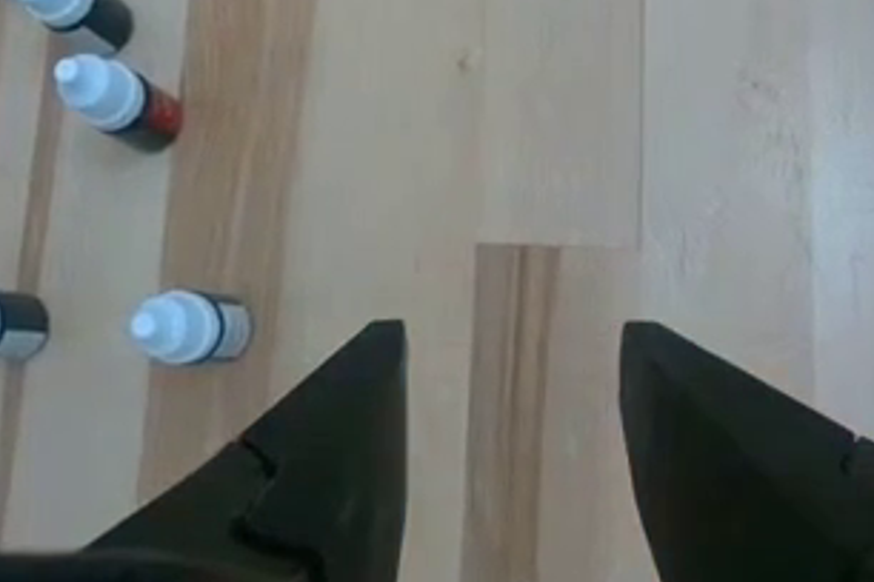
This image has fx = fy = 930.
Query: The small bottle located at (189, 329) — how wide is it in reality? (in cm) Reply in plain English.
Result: The width across the small bottle located at (189, 329) works out to 1.7 cm.
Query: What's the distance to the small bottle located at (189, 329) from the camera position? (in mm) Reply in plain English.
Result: The camera sees the small bottle located at (189, 329) at a depth of 220 mm.
